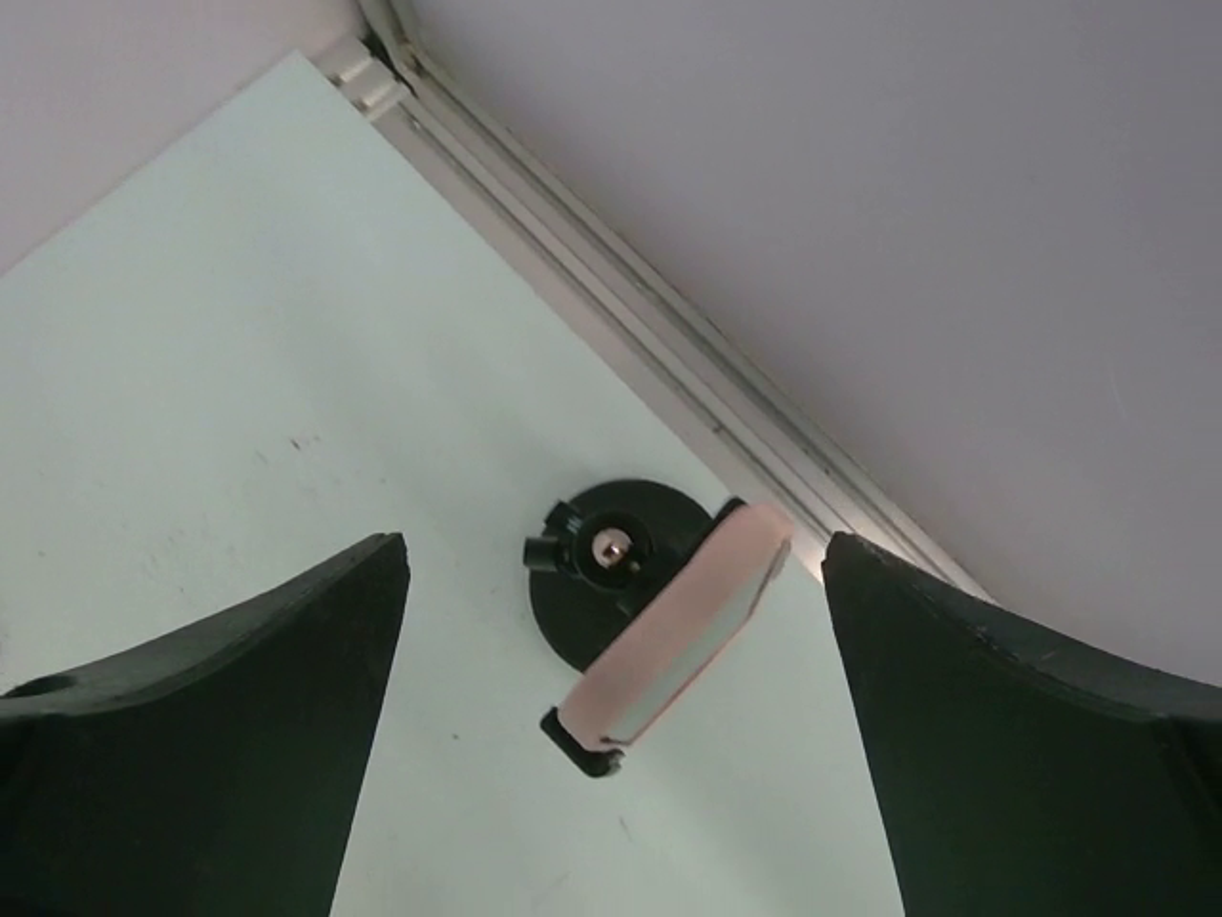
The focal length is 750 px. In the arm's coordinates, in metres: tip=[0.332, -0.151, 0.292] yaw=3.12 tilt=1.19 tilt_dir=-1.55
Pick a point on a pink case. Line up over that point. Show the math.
Pink case: at (678, 621)
Where the gripper would land: (667, 640)
Offset right in the image: about 0.011 m
Offset up in the image: about -0.012 m (measured parallel to the ground, though from here the point appears above the landing spot)
Image right, in the arm's axes = (cos(yaw), sin(yaw)) = (cos(3.12), sin(3.12)) = (-1.000, 0.022)
Image up, in the arm's axes = (-sin(yaw), cos(yaw)) = (-0.022, -1.000)
Move = offset right * image right + offset up * image up = 0.011 * (-1.000, 0.022) + (-0.012) * (-0.022, -1.000) = (-0.011, 0.012) m
New position = tip + move = (0.332, -0.151) + (-0.011, 0.012) = (0.321, -0.139) m
Distance to move = sqrt((-0.011)^2 + 0.012^2) = 0.016 m
Already lined up (within 0.02 m)? 0.016 < 0.02, so yes
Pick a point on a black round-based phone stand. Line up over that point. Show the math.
Black round-based phone stand: at (610, 574)
Where the gripper would land: (667, 640)
Offset right in the image: about -0.029 m
Offset up in the image: about 0.033 m
Image right, in the arm's axes = (cos(yaw), sin(yaw)) = (cos(3.12), sin(3.12)) = (-1.000, 0.022)
Image up, in the arm's axes = (-sin(yaw), cos(yaw)) = (-0.022, -1.000)
Move = offset right * image right + offset up * image up = -0.029 * (-1.000, 0.022) + 0.033 * (-0.022, -1.000) = (0.028, -0.034) m
New position = tip + move = (0.332, -0.151) + (0.028, -0.034) = (0.360, -0.185) m
Distance to move = sqrt(0.028^2 + (-0.034)^2) = 0.044 m
Already lined up (within 0.02 m)? 0.044 >= 0.02, so no
